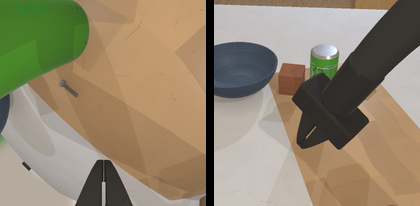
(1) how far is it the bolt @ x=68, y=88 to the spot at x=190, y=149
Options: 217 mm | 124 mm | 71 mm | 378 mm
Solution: 124 mm
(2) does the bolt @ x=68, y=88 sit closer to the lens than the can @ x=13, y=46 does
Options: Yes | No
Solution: No
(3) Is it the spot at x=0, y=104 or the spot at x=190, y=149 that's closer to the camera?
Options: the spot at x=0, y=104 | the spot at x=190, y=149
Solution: the spot at x=190, y=149
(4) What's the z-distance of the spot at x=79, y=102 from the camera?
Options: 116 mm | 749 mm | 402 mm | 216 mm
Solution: 116 mm
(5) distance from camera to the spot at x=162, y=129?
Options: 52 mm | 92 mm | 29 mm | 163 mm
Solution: 92 mm
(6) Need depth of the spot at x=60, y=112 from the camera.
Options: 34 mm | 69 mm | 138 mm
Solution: 138 mm
